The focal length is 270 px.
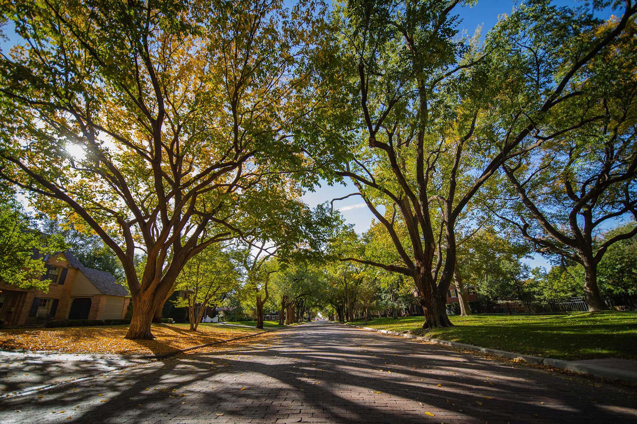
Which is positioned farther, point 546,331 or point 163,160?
point 163,160

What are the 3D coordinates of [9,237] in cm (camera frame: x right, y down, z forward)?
(-1652, 136, 1422)

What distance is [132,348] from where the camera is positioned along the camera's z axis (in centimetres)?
955

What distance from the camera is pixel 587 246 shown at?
16422 mm

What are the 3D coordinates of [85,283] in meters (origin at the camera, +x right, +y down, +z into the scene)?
(-23.99, 7.33, 27.34)

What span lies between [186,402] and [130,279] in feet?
31.3

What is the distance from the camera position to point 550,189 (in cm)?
1912

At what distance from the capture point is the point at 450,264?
1385cm

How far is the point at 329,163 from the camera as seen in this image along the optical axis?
1010cm

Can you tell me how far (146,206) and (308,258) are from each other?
34.3 feet

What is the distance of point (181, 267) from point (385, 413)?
11.7m

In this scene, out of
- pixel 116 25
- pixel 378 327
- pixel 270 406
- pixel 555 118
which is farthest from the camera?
pixel 378 327

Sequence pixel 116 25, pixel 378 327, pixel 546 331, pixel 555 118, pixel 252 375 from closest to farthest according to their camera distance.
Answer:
1. pixel 252 375
2. pixel 116 25
3. pixel 546 331
4. pixel 555 118
5. pixel 378 327

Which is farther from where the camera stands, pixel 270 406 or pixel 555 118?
pixel 555 118

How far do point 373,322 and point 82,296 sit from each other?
3120 centimetres

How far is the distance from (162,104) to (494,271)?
36844 mm

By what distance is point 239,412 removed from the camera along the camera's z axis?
11.8ft

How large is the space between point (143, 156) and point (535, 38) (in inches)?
678

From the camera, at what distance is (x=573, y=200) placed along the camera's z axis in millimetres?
17938

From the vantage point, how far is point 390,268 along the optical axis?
588 inches

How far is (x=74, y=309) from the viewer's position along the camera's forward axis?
2725 cm

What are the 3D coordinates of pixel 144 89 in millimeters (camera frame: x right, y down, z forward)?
(-6799, -4794, 10359)

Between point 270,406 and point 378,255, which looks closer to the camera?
point 270,406
